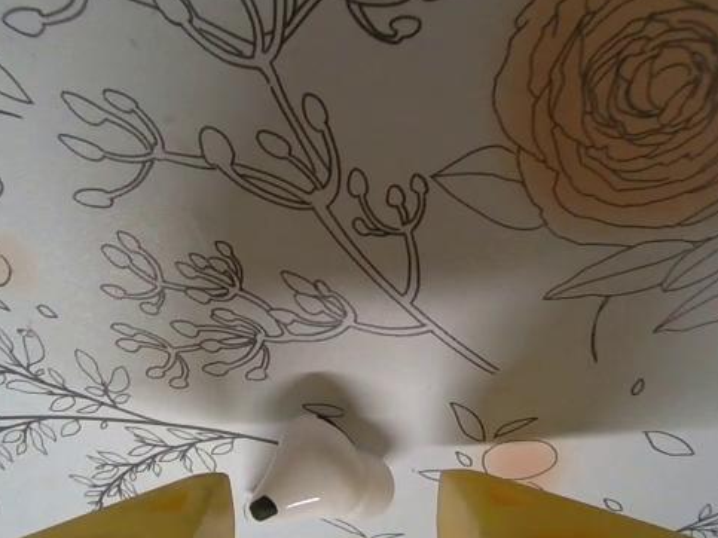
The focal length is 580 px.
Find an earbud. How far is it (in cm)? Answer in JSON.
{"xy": [318, 476], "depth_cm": 9.1}
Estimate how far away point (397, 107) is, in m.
0.070
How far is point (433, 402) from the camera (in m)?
0.096
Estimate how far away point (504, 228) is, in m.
0.077
